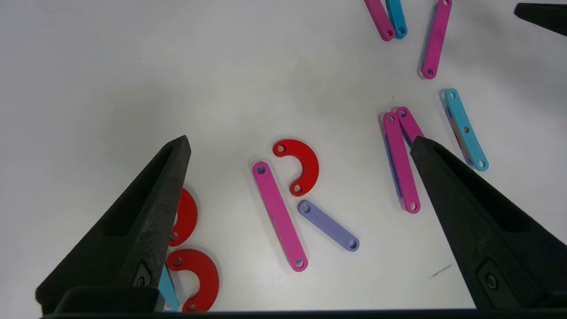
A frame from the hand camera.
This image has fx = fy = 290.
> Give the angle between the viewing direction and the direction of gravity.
About 13 deg.
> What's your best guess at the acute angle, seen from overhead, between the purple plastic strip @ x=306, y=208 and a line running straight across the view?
About 37 deg.
